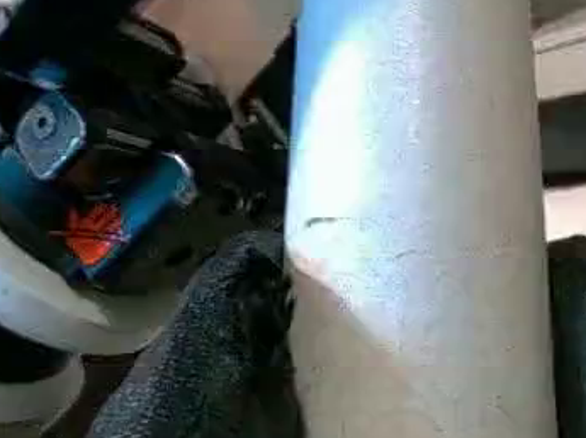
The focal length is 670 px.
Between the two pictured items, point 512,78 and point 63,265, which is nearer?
point 512,78

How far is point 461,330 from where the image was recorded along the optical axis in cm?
8.2

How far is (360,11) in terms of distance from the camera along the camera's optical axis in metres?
0.101

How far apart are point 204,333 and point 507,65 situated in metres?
0.059

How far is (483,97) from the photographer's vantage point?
94 mm

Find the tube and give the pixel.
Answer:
[416, 223]

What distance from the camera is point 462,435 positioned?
79mm

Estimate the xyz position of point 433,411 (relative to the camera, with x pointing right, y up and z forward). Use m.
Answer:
(0.017, -0.023, 0.080)

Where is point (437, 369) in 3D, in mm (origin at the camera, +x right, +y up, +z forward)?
(18, -18, 81)

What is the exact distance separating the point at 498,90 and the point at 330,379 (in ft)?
0.156

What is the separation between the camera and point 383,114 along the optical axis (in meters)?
0.094

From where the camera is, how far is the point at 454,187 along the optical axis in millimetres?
88

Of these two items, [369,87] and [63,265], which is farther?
[63,265]

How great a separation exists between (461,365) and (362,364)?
12 mm

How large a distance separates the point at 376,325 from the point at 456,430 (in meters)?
0.016

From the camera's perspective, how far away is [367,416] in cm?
8.2

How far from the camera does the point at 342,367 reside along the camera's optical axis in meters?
0.086
